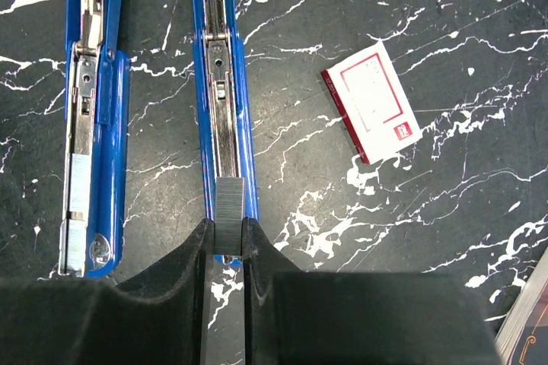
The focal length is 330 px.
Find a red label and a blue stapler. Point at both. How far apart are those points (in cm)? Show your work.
Red label: pixel (403, 129), depth ≈ 21.3 cm
Blue stapler: pixel (91, 239), depth ≈ 21.0 cm
Offset in the image plane ≈ 21.3 cm
Depth offset = 21.3 - 21.0 = 0.3 cm
Distance = √(offset in the image plane² + depth offset²) = √(21.3² + 0.3²) = 21.3 cm
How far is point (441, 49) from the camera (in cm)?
21.6
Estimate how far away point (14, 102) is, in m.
0.215
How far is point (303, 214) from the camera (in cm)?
23.2
